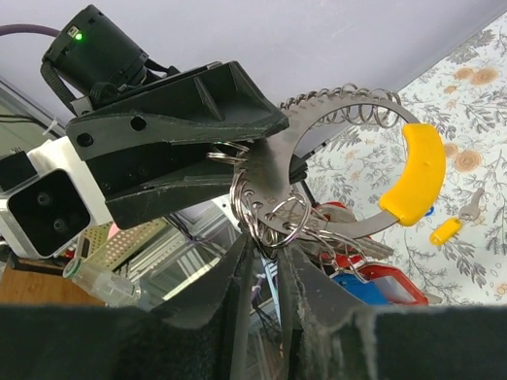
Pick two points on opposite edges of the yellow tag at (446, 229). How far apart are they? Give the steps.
True size ≈ 4.8 cm
Endpoints: (431, 243), (459, 220)
Apparent size = √((459 − 431)² + (243 − 220)²) = 36 px
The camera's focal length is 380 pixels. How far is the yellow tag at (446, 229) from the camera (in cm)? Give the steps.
Distance = focal length × true size ÷ apparent size = 380 × 4.8 ÷ 36 = 50.7 cm
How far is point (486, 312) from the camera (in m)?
0.03
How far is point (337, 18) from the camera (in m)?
0.71
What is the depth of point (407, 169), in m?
0.16
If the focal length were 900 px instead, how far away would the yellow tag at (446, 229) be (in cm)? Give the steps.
Distance = focal length × true size ÷ apparent size = 900 × 4.8 ÷ 36 = 120.0 cm
